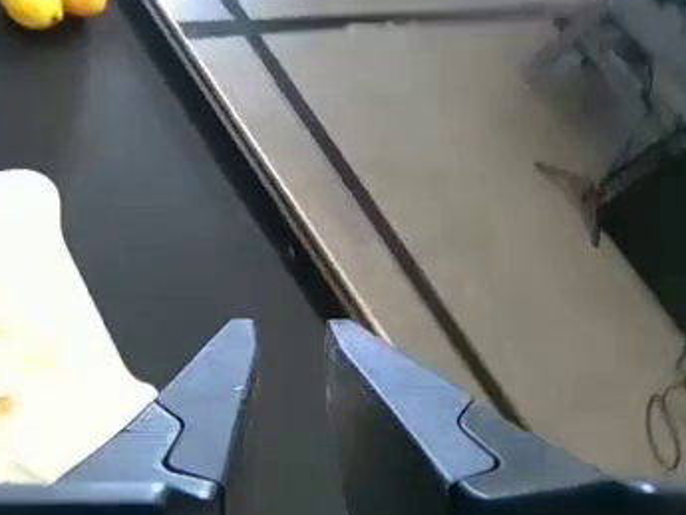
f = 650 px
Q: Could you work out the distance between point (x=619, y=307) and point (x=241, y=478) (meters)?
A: 2.56
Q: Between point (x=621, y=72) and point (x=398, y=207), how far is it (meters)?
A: 1.53
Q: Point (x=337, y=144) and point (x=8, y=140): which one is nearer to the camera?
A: point (x=8, y=140)
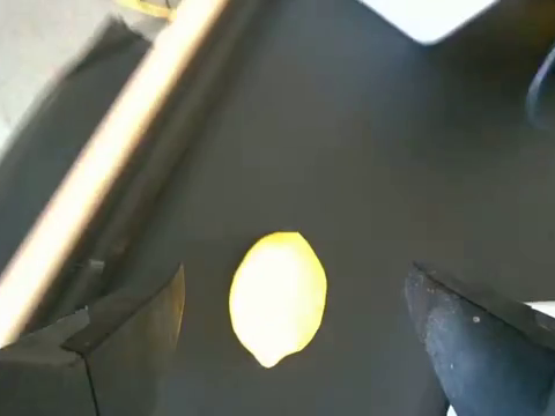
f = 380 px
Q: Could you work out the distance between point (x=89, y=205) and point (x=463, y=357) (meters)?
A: 0.18
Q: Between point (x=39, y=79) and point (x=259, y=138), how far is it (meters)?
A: 1.01
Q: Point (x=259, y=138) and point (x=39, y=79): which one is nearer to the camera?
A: point (x=259, y=138)
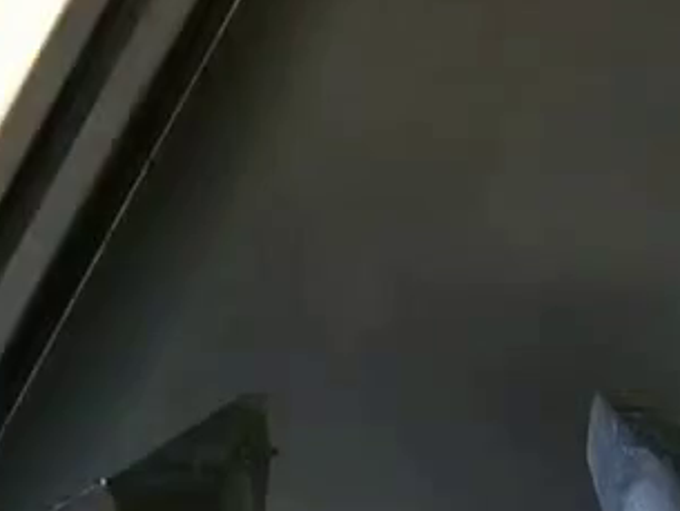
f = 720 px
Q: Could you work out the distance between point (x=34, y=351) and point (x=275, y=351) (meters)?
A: 0.05
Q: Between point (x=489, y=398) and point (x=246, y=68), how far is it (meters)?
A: 0.08
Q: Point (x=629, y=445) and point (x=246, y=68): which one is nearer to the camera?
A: point (x=629, y=445)
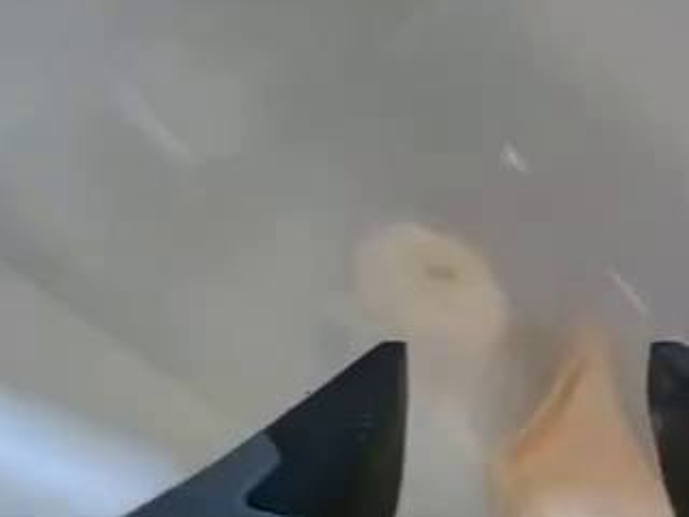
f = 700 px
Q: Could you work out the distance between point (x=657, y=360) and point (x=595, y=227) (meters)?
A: 0.08
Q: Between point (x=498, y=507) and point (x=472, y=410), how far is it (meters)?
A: 0.03
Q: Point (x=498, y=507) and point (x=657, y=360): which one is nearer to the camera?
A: point (x=657, y=360)
